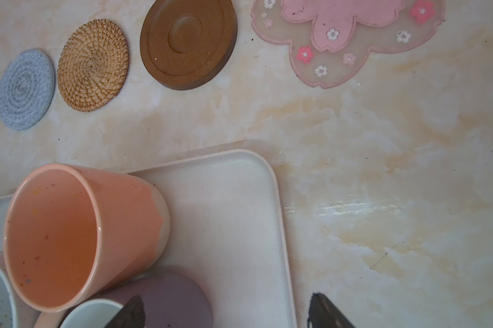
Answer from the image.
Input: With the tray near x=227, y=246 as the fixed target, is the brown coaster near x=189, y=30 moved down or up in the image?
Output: down
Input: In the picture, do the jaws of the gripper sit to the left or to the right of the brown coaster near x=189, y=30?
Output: right
